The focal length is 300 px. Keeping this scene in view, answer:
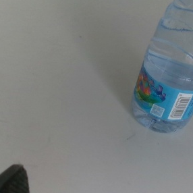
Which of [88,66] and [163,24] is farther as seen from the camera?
[88,66]

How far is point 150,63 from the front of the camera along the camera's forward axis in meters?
0.274

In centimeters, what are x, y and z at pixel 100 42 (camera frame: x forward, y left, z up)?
(41.2, -0.5, 7.2)

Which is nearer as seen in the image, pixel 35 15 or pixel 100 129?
pixel 100 129

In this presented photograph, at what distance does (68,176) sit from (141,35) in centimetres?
26.9

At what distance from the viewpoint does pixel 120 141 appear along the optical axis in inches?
11.36

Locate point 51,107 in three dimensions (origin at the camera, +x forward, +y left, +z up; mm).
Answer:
(306, 45, -11)

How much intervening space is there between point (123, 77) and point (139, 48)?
0.076 meters

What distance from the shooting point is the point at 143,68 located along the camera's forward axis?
0.940 ft

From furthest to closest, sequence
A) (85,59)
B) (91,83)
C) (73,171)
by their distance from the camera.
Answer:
(85,59), (91,83), (73,171)

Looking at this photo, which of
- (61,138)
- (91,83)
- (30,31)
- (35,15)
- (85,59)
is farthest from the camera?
(35,15)

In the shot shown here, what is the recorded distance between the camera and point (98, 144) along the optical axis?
28.1cm

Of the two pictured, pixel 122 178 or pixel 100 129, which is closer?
pixel 122 178

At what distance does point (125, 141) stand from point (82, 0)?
290 millimetres

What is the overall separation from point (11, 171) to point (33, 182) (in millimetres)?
140

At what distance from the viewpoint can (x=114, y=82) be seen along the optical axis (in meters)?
0.355

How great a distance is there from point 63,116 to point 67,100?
0.024m

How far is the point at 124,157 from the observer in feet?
0.902

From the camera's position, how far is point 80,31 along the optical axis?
42.5 centimetres

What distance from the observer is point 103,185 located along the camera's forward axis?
0.250 m

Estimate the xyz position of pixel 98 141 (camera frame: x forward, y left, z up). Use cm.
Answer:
(28.4, -0.2, -4.2)

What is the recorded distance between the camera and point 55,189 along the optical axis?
0.240m

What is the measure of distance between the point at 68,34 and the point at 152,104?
183 millimetres
